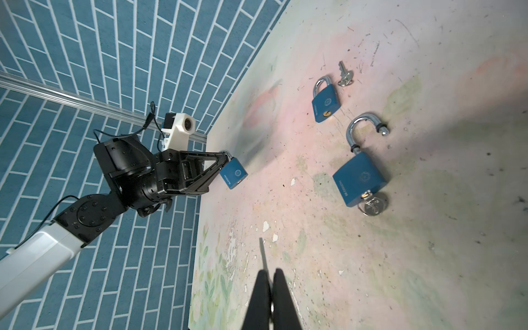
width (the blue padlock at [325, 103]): 37 mm
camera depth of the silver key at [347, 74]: 249 mm
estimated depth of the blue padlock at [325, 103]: 256 mm
